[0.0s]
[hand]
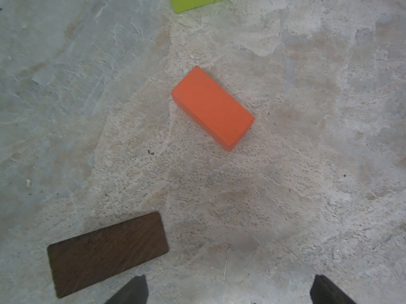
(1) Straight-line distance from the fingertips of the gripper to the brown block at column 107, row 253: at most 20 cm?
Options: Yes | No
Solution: Yes
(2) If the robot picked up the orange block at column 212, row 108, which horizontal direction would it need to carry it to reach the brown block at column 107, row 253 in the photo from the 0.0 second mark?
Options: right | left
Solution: left
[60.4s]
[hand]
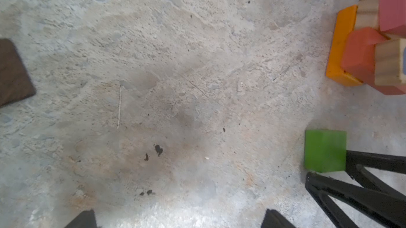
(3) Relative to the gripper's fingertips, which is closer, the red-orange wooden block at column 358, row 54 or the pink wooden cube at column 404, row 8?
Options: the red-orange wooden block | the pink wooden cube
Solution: the red-orange wooden block
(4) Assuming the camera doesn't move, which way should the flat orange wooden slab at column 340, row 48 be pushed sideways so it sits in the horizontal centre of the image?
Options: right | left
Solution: left
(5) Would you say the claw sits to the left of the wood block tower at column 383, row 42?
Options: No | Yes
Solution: Yes
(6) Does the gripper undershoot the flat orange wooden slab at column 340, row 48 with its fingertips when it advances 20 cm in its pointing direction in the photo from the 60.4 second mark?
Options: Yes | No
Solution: No
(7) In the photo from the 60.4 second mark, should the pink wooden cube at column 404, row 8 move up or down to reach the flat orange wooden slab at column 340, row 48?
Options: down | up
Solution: down
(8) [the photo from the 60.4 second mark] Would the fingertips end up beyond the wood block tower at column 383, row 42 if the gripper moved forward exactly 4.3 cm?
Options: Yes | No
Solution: No
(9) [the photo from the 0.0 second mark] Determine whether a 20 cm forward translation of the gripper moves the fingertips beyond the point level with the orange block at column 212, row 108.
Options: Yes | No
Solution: Yes
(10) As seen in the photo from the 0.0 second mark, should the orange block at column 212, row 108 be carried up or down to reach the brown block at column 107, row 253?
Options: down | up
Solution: down
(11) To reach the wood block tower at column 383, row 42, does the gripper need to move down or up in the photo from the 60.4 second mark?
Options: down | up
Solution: up
